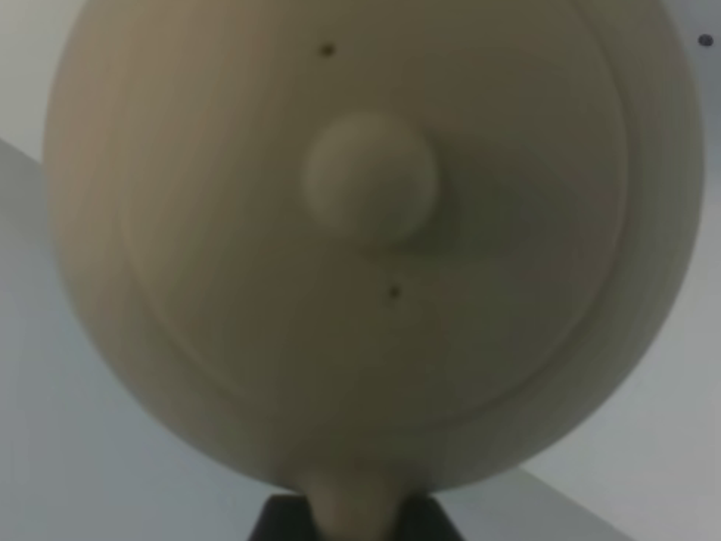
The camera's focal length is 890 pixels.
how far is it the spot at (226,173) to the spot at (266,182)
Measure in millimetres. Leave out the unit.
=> 4
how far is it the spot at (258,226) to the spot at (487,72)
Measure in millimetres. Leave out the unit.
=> 28
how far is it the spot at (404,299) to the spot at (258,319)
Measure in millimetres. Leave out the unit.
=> 15
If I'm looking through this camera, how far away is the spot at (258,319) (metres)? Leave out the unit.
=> 0.092
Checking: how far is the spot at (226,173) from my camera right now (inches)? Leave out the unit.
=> 3.5
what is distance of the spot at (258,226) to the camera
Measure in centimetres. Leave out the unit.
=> 9.0
